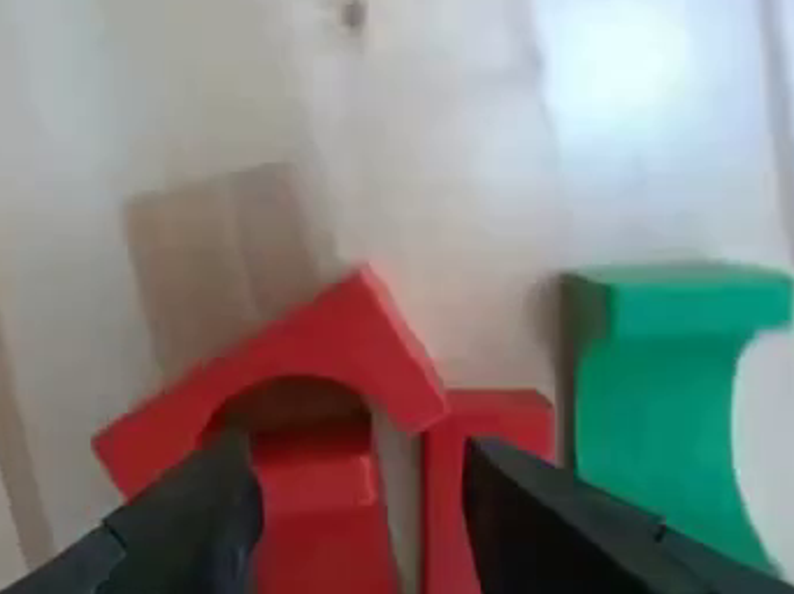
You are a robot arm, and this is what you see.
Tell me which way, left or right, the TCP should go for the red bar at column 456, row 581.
right
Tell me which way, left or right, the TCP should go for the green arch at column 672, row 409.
right
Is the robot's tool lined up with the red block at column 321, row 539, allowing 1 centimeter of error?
no
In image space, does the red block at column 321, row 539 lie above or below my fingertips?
below
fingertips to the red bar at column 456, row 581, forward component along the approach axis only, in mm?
24
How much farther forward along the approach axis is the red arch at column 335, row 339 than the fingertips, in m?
0.027
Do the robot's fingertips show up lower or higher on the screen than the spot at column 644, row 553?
higher
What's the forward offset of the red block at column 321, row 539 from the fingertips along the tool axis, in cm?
1.9
